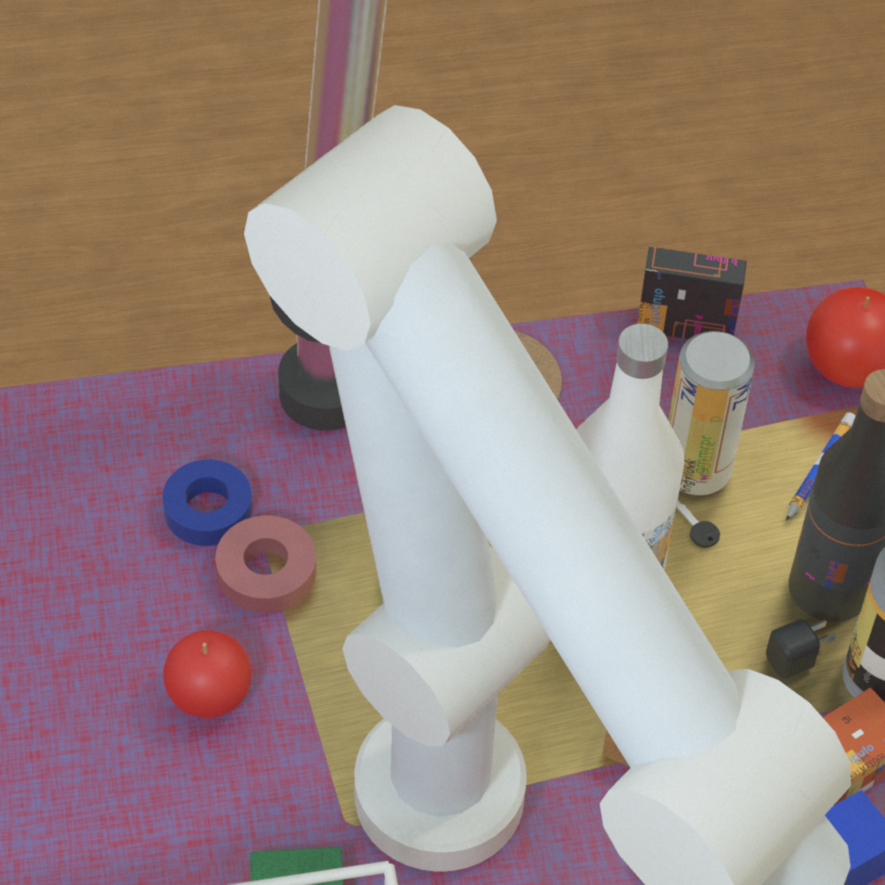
Query: depth of the can near column 710, row 408
A. 3.28 metres B. 1.63 metres
Result: B
Query: Work out how far the can near column 710, row 408 is from the box near column 690, row 292.
A. 0.24 metres B. 0.16 metres
Result: B
Query: Which has more distance from the camera: pixel column 433, row 755 or the box near column 690, row 292?
A. pixel column 433, row 755 B. the box near column 690, row 292
Result: B
Query: Can you tell how far pixel column 260, row 545 is from the camera?
A. 1.67 metres B. 2.39 metres
Result: A
Query: What's the z-distance of pixel column 267, row 724 from the camera?
A. 0.77 metres B. 1.59 metres C. 0.37 metres D. 0.18 metres
Result: B
Query: what is the distance from camera to pixel column 153, row 617 minus the distance to pixel column 609, row 486
A. 0.47 metres B. 0.92 metres
Result: A
Query: Report the depth value at pixel column 364, row 713.
A. 0.45 metres B. 1.05 metres C. 1.60 metres D. 0.68 metres
Result: C
